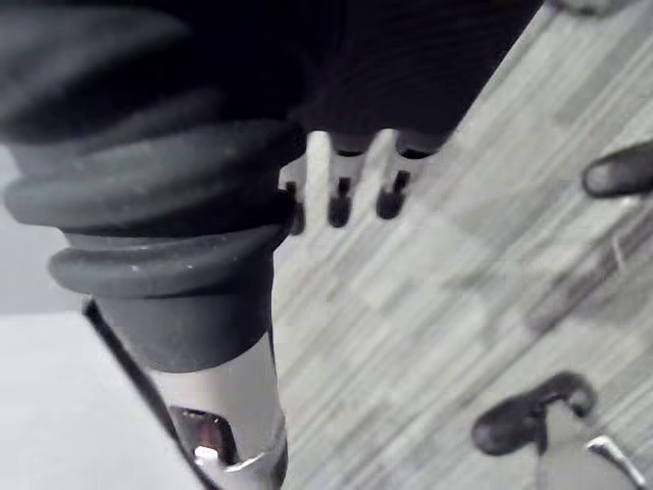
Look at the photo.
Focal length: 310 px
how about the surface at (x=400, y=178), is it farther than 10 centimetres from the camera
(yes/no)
yes
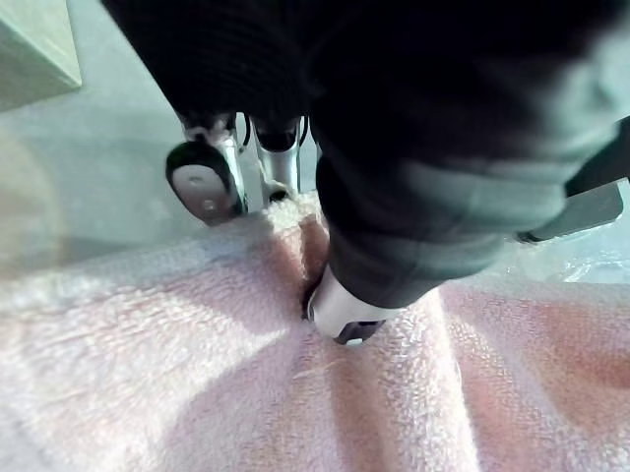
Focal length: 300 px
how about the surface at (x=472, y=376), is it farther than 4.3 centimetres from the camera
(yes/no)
yes
